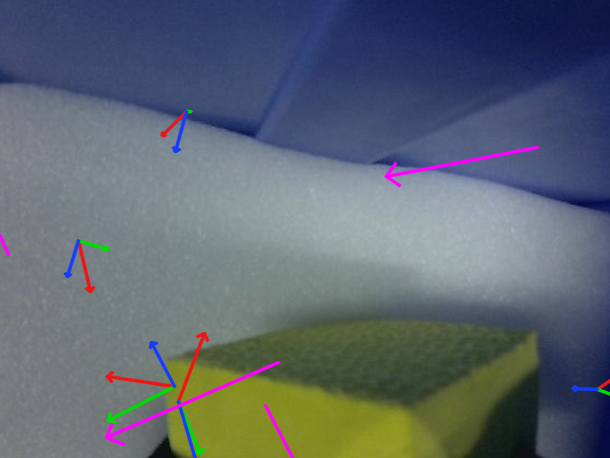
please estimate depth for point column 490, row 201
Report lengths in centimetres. about 14.9 cm
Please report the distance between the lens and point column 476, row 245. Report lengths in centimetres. about 14.7 cm
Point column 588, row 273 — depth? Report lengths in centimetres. about 15.3 cm
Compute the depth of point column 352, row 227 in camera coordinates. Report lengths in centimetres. about 14.1 cm
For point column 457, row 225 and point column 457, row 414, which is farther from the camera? point column 457, row 225
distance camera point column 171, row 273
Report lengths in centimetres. about 13.4 cm
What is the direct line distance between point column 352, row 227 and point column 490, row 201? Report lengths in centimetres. about 4.3 cm
